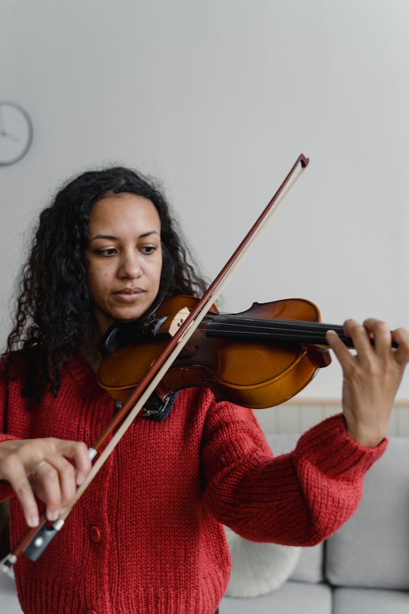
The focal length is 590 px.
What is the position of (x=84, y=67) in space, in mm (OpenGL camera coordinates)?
(-502, 999, -2469)

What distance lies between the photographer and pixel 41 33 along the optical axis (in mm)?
2496

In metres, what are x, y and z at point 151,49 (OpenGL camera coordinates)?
(-0.21, 1.03, -2.38)

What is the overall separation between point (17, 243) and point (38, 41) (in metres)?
0.86

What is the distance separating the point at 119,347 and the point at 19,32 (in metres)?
2.03

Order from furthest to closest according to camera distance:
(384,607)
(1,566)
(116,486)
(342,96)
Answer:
(342,96) → (384,607) → (116,486) → (1,566)

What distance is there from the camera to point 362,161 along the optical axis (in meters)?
2.21

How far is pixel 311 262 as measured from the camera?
2.27 meters

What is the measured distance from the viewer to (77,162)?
2490 mm

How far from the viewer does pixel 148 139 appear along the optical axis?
241 cm

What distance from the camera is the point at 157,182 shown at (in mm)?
1385

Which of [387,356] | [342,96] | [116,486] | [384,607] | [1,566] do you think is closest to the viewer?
[1,566]

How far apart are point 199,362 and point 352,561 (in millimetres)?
1374

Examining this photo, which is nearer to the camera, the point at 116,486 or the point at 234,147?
the point at 116,486

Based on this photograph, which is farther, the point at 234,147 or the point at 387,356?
the point at 234,147

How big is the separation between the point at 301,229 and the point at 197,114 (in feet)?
2.04

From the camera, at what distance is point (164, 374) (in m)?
0.85

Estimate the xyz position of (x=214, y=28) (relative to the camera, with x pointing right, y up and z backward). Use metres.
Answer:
(0.04, 1.08, -2.31)

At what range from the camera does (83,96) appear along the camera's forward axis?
2.48 meters

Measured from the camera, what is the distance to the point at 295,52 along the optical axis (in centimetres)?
223

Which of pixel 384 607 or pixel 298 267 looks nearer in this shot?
pixel 384 607

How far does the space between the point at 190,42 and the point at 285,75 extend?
41cm

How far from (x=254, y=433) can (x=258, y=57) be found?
5.78ft
